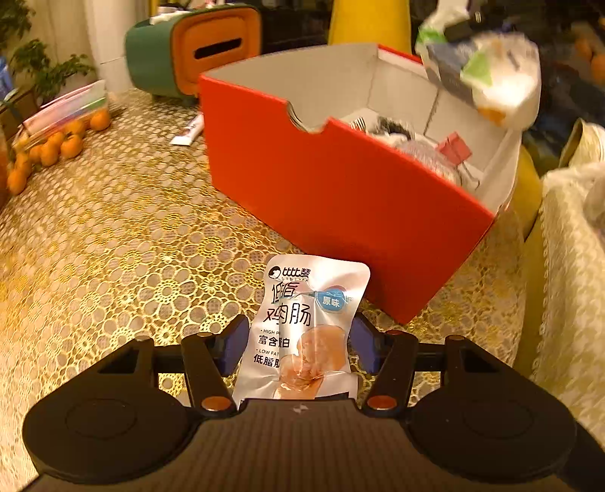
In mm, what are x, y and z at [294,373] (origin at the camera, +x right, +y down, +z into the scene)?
(-2, 56, 122)

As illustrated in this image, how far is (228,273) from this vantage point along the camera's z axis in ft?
0.66

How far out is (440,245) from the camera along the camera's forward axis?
0.12 meters

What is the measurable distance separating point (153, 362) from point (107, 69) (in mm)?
1686

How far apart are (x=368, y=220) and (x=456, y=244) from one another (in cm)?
5.0

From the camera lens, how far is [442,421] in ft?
0.16

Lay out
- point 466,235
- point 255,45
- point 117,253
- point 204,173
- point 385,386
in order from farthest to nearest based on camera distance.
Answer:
point 255,45 → point 204,173 → point 117,253 → point 466,235 → point 385,386

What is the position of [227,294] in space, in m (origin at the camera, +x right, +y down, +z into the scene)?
(-0.050, 0.029, 0.190)

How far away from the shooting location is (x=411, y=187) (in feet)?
0.39

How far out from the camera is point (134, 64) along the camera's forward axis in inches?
12.25

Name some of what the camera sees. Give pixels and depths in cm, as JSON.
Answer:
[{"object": "silver snack packet", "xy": [302, 329], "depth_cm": 13.1}, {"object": "red cardboard box", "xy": [340, 212], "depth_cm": 16.1}]

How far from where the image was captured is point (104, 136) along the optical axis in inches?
12.60

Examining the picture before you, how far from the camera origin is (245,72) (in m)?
0.20

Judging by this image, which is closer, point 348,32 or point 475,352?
point 475,352

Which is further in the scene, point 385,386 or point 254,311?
point 254,311

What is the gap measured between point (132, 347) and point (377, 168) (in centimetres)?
12.6

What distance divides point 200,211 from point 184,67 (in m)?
0.24

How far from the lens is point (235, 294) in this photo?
0.626ft
